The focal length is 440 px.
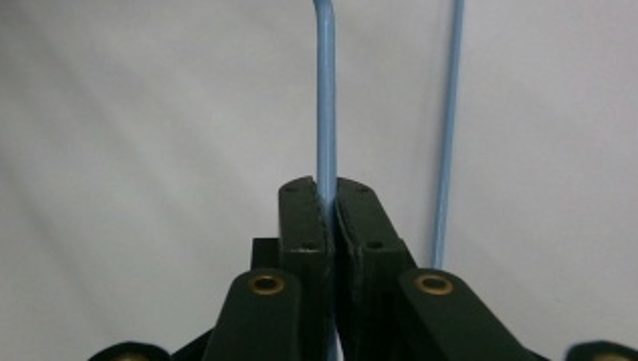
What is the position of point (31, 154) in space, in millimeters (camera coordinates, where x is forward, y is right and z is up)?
(171, -118, 11)

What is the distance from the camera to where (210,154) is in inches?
6.99

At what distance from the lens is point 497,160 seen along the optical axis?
18.7cm

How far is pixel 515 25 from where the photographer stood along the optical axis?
22.2 centimetres

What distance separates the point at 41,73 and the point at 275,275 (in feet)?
0.589

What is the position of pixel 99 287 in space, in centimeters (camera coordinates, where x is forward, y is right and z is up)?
(15.0, -7.8, -3.8)

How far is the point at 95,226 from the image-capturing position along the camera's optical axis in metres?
0.160

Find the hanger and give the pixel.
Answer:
[326,75]

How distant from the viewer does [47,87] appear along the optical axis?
0.611 ft

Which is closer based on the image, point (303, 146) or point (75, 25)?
point (303, 146)

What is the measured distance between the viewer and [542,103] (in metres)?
0.201

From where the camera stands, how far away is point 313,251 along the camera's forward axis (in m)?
0.074

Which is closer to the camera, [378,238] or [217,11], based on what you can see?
[378,238]

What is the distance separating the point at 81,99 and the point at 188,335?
0.373ft

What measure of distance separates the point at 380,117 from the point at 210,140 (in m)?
0.073

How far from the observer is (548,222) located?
17.5 cm

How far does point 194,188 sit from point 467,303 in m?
0.127
